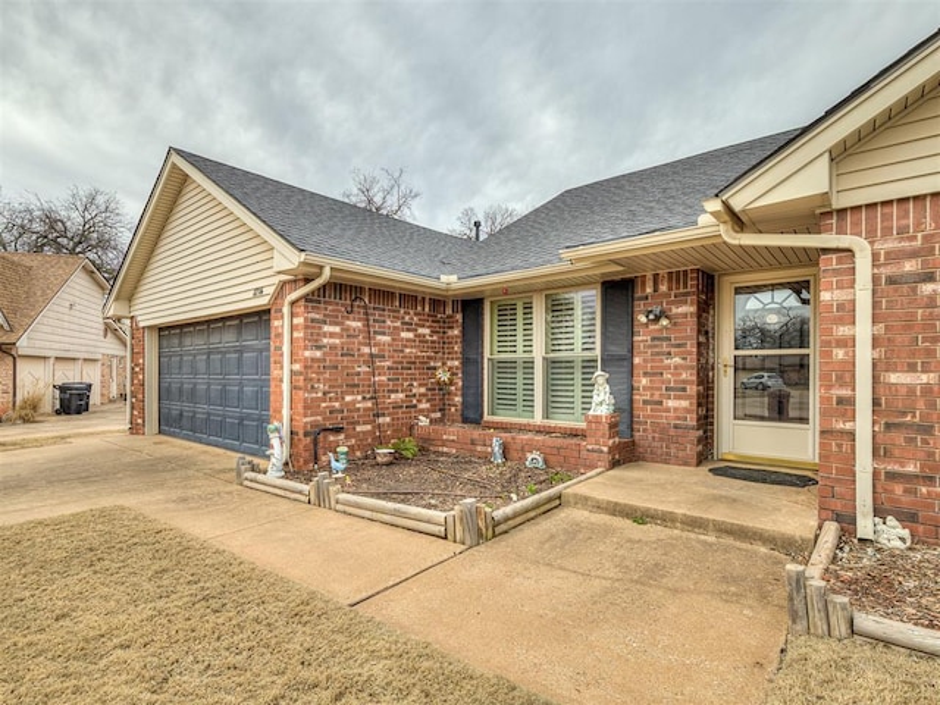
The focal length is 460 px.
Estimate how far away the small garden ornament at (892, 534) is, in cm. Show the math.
Edges: (874, 537), (911, 537)
Real size: about 25.4 cm
Apparent size = 911 - 874 = 37 px
Distance from the camera = focal length * real size / apparent size = 460 * 25.4 / 37 = 315.8 cm
